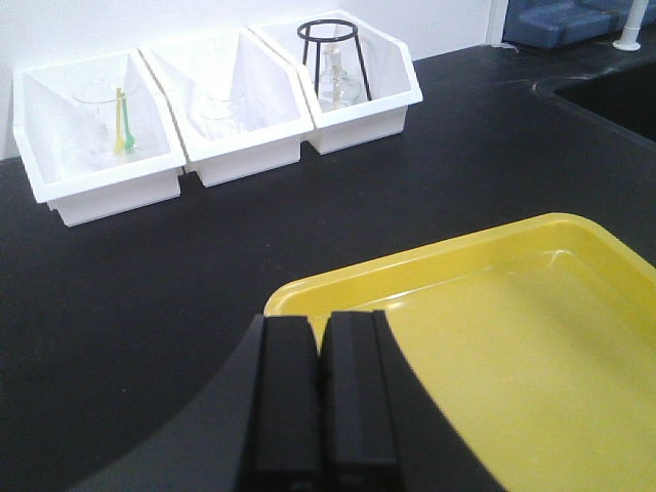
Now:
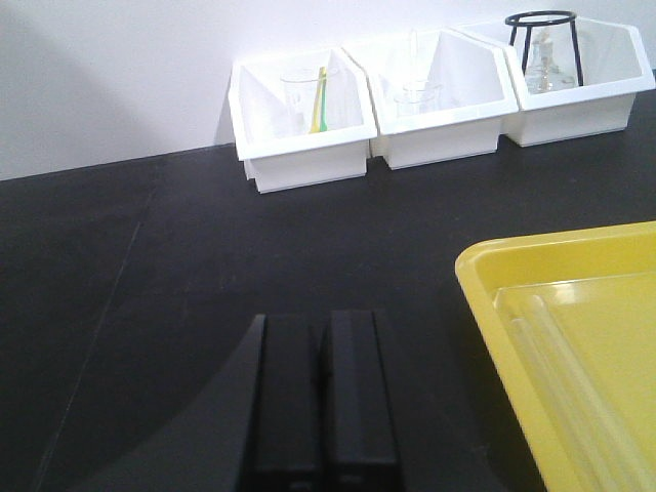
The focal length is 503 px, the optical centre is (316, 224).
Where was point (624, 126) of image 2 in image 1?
[401, 130]
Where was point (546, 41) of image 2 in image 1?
[335, 52]
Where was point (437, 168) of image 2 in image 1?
[248, 184]
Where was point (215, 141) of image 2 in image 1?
[5, 157]
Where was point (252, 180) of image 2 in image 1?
[56, 212]
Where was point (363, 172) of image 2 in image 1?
[177, 193]
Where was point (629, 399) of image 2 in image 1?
hidden
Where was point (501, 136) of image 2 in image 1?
[304, 143]
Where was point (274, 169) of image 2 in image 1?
[79, 203]
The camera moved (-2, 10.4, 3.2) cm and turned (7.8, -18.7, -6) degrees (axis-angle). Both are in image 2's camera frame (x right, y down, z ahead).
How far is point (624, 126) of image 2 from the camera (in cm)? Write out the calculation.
Match in image 1: (401, 130)
Lens distortion: small
With the camera's turn undone = (401, 130) rotated by (-7.8, 18.7, 6) degrees = (591, 213)
Disparity in y = 213 − 126 = 87 px
Pixels from centre = 213 − 224 = -11 px
Depth = (focal length × move down − pixels from centre × move ahead) ÷ disparity = (503 × 10.4 − (-11) × 3.2) ÷ 87 = (5231.2 − (-35.2)) ÷ 87 = 5266.4 ÷ 87 = 60.5 cm
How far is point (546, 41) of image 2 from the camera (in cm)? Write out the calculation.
Match in image 1: (335, 52)
Lens distortion: small
With the camera's turn undone = (335, 52) rotated by (-7.8, 18.7, 6) degrees = (519, 128)
Disparity in y = 128 − 41 = 87 px
Pixels from centre = 128 − 224 = -96 px
Depth = (focal length × move down − pixels from centre × move ahead) ÷ disparity = (503 × 10.4 − (-96) × 3.2) ÷ 87 = (5231.2 − (-307.2)) ÷ 87 = 5538.4 ÷ 87 = 63.7 cm
